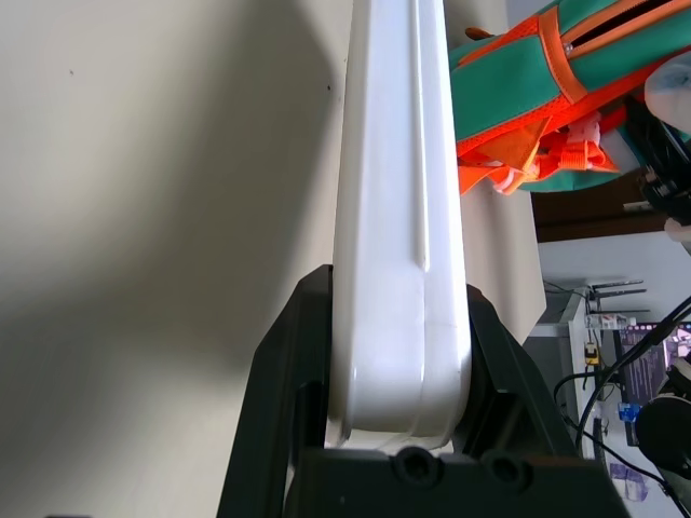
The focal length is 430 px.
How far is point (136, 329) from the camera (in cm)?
14.9
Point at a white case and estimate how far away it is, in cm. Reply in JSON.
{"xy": [402, 328], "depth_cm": 9.0}
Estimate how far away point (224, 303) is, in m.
0.180
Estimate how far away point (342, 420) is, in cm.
8.7
